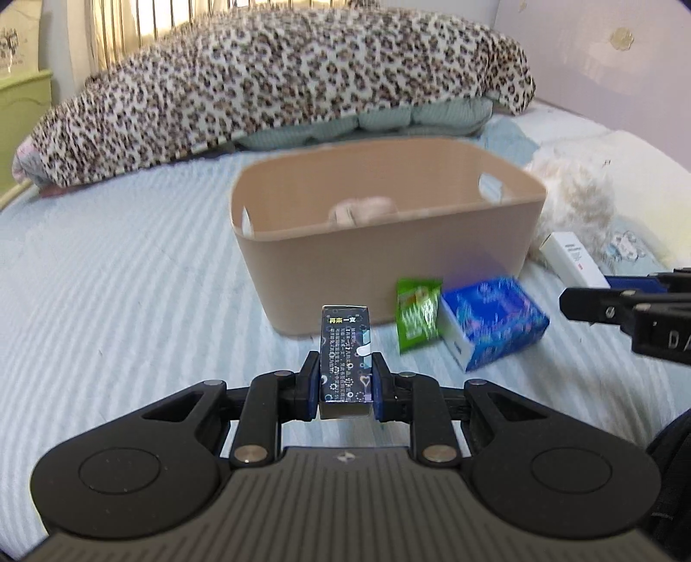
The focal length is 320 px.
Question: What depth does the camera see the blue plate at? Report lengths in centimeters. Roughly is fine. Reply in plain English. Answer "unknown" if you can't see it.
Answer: unknown

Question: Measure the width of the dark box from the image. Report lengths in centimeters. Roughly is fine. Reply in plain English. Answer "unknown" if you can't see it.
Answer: Just about 2 centimetres.

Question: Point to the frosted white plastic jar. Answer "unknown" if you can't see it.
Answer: unknown

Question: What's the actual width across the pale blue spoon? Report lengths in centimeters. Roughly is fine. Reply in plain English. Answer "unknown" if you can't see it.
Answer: unknown

